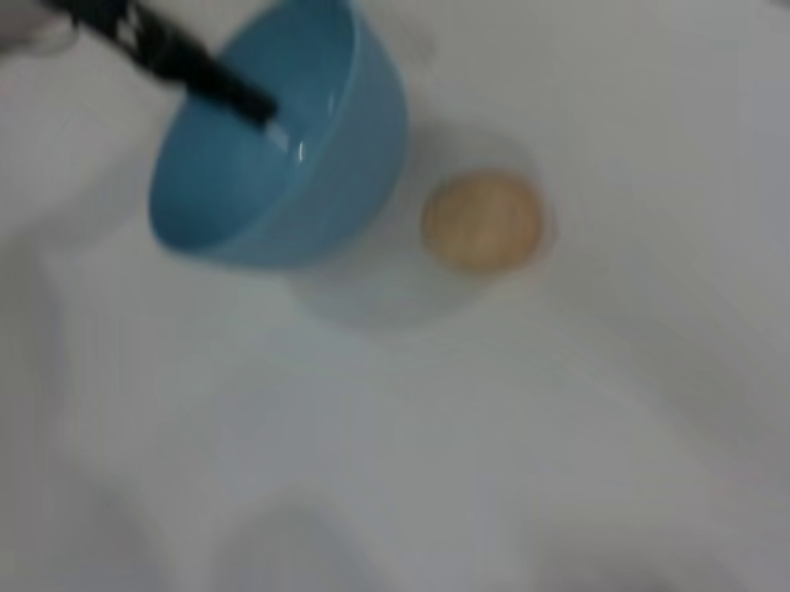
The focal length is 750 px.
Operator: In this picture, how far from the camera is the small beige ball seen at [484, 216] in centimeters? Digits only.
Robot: 37.6
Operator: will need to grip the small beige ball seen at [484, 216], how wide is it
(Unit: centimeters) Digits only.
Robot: 6.3
